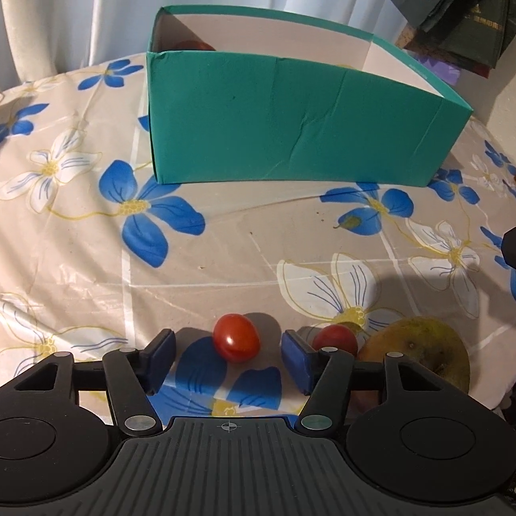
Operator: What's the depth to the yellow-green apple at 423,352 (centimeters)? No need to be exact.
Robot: 11 cm
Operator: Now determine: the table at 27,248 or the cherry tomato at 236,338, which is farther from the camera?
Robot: the table
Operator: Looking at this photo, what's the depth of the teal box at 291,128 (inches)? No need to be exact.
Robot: 8 in
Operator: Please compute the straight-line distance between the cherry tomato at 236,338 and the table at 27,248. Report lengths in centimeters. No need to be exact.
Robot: 16 cm
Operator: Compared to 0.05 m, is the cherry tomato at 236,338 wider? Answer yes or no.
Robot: no
